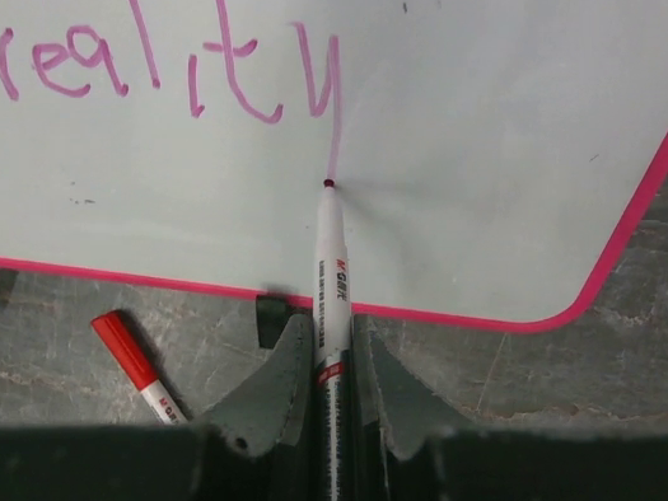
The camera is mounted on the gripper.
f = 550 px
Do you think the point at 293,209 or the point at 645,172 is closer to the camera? the point at 645,172
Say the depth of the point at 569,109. approximately 15.9 cm
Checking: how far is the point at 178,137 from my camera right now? approximately 18.5 cm
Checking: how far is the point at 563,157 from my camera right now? approximately 17.0 cm
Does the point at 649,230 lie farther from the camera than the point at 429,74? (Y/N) Y
